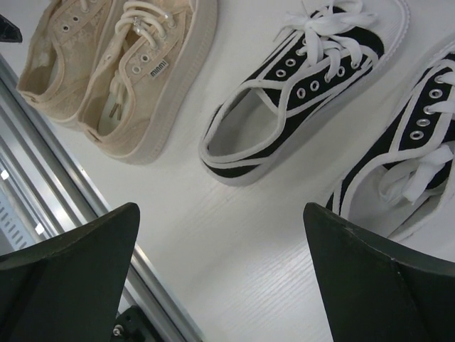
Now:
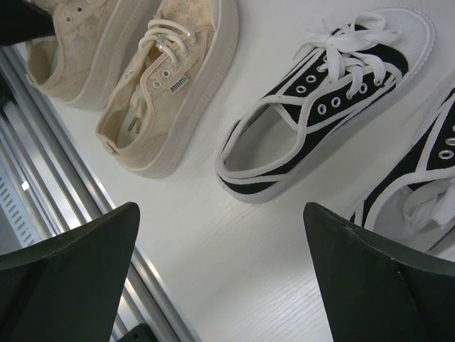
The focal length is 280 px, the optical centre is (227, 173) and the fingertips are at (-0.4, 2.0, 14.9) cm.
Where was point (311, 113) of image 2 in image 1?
[290, 97]
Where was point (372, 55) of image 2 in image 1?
[350, 38]
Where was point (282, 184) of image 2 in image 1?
[265, 167]
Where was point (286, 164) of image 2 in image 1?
[267, 147]
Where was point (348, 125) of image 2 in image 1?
[327, 107]
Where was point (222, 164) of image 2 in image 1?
[205, 149]
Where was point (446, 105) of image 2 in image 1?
[418, 87]
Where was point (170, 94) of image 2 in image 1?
[150, 79]
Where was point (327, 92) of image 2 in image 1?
[306, 76]
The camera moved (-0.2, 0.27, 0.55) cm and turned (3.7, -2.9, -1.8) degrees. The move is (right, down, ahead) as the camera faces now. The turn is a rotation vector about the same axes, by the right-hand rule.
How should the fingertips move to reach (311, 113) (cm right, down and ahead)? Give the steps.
Same point in image 1: (290, 97)
Lens distortion: small
Without the rotation = (290, 97) rotated by (-3.7, 2.9, 1.8) degrees = (306, 117)
Disparity in x = 306 - 311 = -5 px, too small to triangulate
Estimated depth ≈ 22.7 cm
Right of the camera = (x - centre x) · depth / focal length = (311 - 227) · 22.7 / 280 = 6.8 cm
Down from the camera = (y - centre y) · depth / focal length = (113 - 173) · 22.7 / 280 = -4.9 cm
Offset = (right, down, depth) - fingertips = (6.8, -4.9, 22.7) - (-0.4, 2.0, 14.9) = (7.2, -6.9, 7.8) cm
Between the fingers? no
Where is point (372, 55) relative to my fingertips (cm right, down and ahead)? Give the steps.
Same point in image 1: (350, 38)
Lens distortion: small
Without the rotation = (350, 38) rotated by (-3.7, 2.9, 1.8) degrees = (367, 61)
Disparity in y = 61 - 55 = 6 px, too small to triangulate
Estimated depth ≈ 24.1 cm
Right of the camera ≈ 12.7 cm
Down from the camera ≈ -10.3 cm
Offset = (right, down, depth) - fingertips = (12.7, -10.3, 24.1) - (-0.4, 2.0, 14.9) = (13.1, -12.3, 9.2) cm
Between the fingers? no
